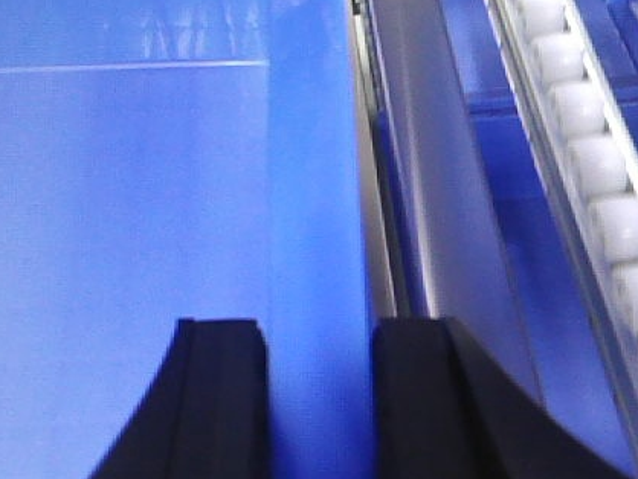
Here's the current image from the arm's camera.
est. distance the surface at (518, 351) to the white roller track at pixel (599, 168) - 142 millimeters
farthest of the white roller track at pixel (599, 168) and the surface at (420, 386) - The white roller track at pixel (599, 168)
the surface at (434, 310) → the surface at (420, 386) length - 193 millimeters
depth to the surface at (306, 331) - 116 millimeters
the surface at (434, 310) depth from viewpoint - 288 millimeters
